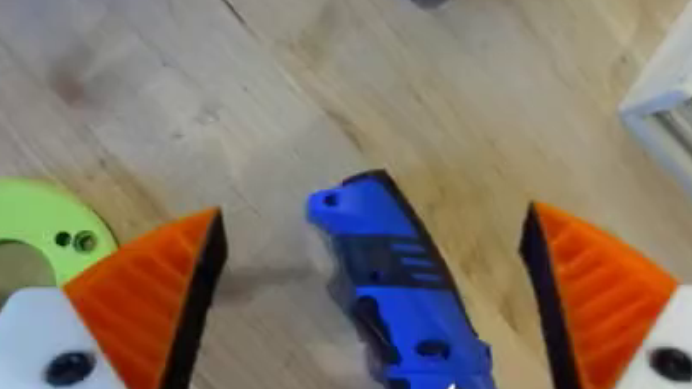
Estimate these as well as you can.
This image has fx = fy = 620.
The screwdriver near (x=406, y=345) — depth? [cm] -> 25.0 centimetres
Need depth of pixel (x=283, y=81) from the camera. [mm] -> 318 millimetres
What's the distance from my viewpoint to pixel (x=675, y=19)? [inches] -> 16.1 inches
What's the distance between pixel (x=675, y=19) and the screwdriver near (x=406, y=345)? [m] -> 0.308 metres
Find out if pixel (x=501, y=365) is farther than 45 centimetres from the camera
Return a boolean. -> false
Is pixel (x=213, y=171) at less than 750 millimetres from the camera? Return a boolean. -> true
